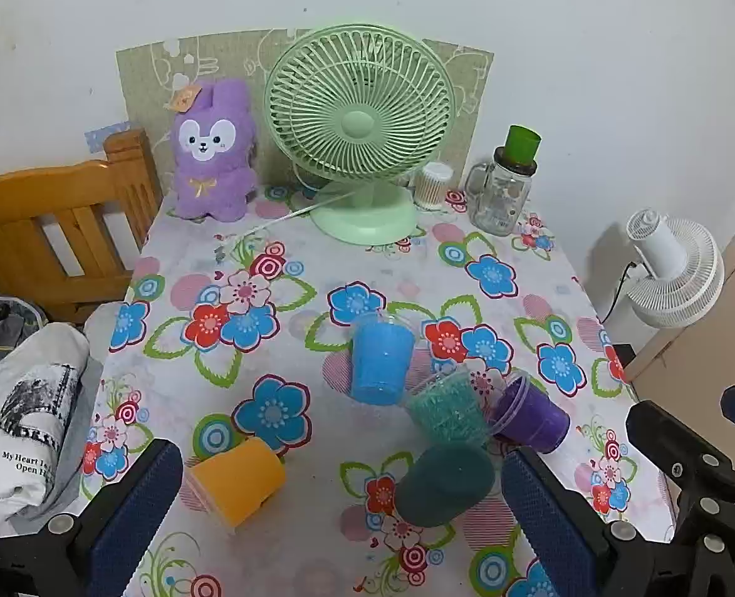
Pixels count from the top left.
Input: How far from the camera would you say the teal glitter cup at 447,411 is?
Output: 35.1 cm
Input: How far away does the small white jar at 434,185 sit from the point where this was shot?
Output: 62.6 cm
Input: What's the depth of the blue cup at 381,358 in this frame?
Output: 38.2 cm
